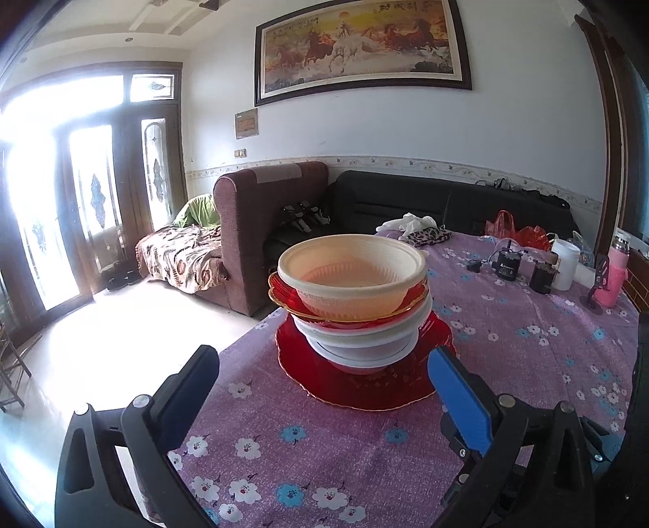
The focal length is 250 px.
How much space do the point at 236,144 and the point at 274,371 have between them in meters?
2.662

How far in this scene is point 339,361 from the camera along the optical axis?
233 mm

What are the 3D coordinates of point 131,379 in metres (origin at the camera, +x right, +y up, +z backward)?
(-1.124, -0.618, -1.032)

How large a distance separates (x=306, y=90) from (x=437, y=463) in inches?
92.81

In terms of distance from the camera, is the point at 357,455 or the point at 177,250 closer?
the point at 357,455

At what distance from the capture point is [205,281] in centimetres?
157.8

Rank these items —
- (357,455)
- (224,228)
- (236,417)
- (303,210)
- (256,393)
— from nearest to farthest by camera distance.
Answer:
(357,455)
(236,417)
(256,393)
(224,228)
(303,210)

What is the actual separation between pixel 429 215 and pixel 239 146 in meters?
2.027

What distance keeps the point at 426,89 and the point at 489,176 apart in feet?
2.547

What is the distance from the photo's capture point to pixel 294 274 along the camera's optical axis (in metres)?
0.256

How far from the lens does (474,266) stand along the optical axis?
1.644 ft

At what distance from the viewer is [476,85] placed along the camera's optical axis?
1.137 metres

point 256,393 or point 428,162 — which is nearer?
point 256,393

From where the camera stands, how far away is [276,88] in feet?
5.961

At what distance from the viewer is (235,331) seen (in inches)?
58.48

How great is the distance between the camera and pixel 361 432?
0.657 ft

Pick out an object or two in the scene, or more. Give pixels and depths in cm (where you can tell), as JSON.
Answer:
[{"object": "purple flowered tablecloth", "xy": [527, 345], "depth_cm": 27.9}, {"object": "small red plate", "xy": [286, 295], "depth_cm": 23.2}, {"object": "pale floor", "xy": [102, 345]}, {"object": "cream bowl", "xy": [351, 270], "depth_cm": 30.5}, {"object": "sofa", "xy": [406, 203], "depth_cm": 155.0}, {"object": "large red plate", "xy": [365, 386], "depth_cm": 25.4}]

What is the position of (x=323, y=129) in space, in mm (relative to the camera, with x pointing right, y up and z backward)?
(-9, 1205, -1848)
